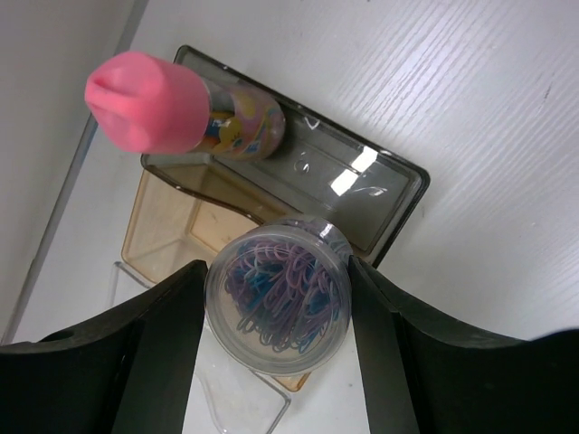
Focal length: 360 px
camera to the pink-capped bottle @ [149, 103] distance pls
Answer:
13.8 cm.
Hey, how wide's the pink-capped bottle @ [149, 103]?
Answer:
3.7 cm.
